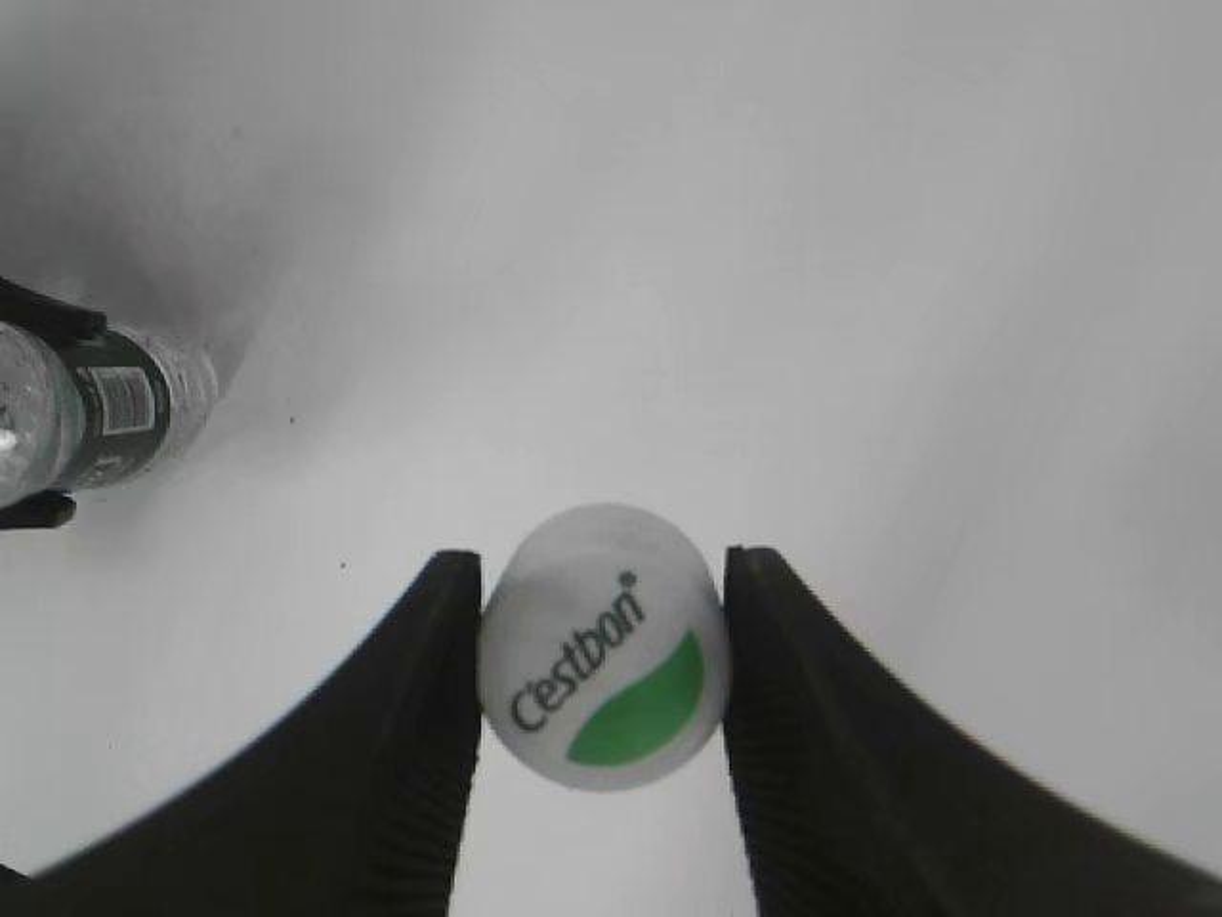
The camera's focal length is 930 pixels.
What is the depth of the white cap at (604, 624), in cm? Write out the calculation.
Real size ≈ 3.4 cm
Opposite edges: (604, 505), (604, 791)
Size in pixels = 791 - 505 = 286 px
Depth = focal length * real size / size in pixels = 930 * 3.4 / 286 = 11.1 cm
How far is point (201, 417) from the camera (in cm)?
34.4
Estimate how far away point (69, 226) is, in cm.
34.4
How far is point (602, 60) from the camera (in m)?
0.333
